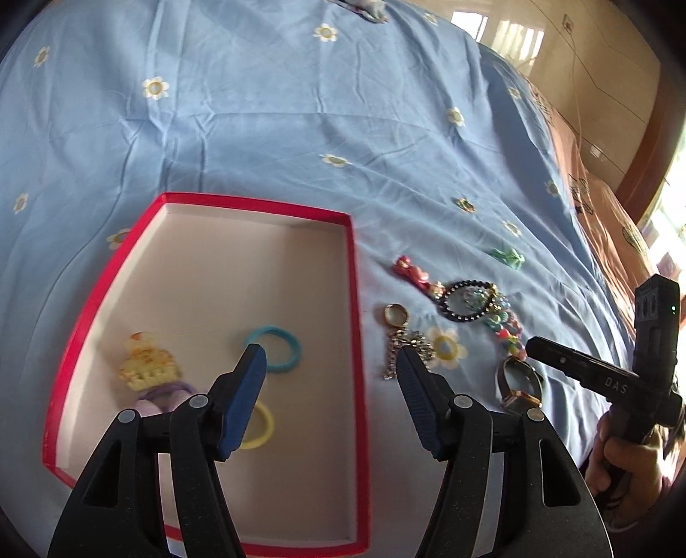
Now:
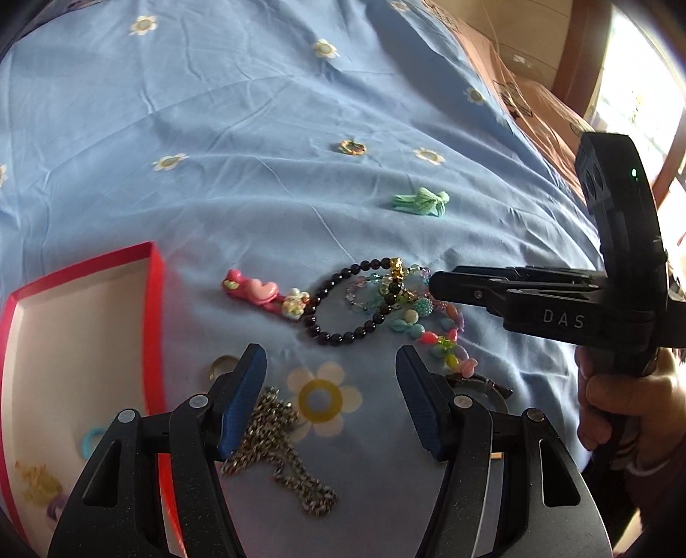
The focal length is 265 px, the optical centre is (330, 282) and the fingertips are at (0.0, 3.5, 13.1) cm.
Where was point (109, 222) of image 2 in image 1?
[290, 184]
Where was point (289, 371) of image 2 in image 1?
[430, 327]
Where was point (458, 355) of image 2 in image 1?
[518, 347]
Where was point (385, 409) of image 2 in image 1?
[479, 363]
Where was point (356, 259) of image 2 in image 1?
[469, 278]
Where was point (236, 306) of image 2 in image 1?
[399, 278]
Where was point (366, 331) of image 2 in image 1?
[473, 318]
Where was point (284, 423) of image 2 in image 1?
[425, 354]
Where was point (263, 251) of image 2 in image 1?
[417, 252]
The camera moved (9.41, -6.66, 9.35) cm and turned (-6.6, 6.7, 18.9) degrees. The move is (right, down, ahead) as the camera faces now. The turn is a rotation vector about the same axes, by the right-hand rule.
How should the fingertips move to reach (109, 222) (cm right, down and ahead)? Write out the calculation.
Same point in image 1: (290, 184)
Lens distortion: too large to triangulate
Estimated depth ~ 19.0 cm
Right of the camera ~ -22.1 cm
Down from the camera ~ -5.9 cm
From the fingertips = (right, down, depth) - fingertips = (-22.1, -5.9, 19.0) - (0.0, 3.5, 13.1) = (-22.1, -9.4, 5.9) cm
Between the fingers? no
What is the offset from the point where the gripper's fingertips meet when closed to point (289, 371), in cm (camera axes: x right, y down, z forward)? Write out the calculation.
Same point in image 1: (430, 327)
Lens distortion: too large to triangulate
Estimated depth ~ 14.9 cm
Right of the camera ~ -2.4 cm
Down from the camera ~ 5.3 cm
From the fingertips = (right, down, depth) - fingertips = (-2.4, 5.3, 14.9) - (0.0, 3.5, 13.1) = (-2.4, 1.8, 1.8) cm
Between the fingers? no
